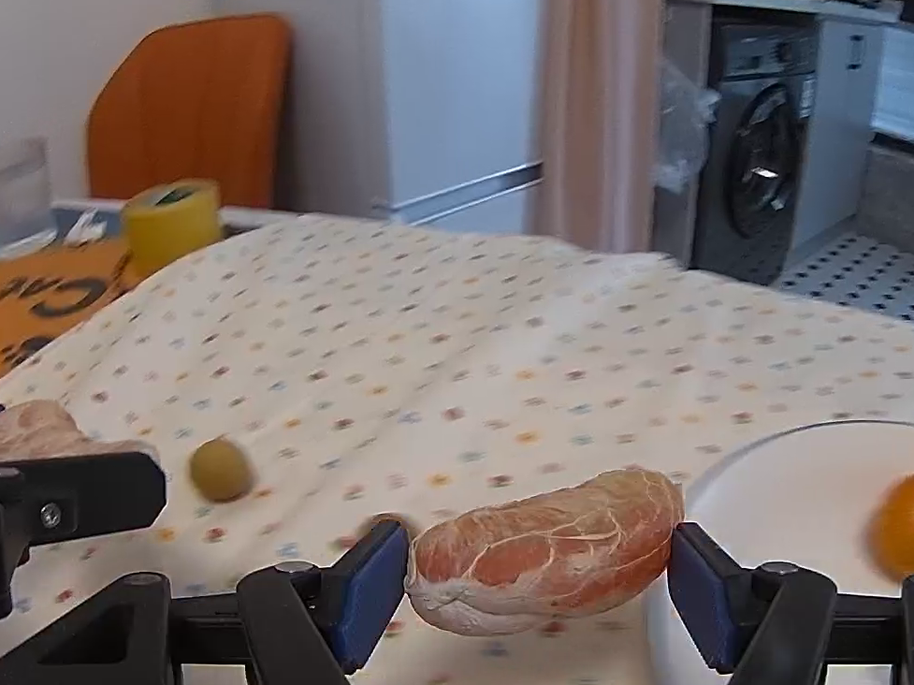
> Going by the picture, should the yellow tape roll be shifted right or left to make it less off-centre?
Right
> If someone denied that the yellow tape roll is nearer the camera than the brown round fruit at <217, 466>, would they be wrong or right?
Right
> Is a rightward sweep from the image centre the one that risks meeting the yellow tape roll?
No
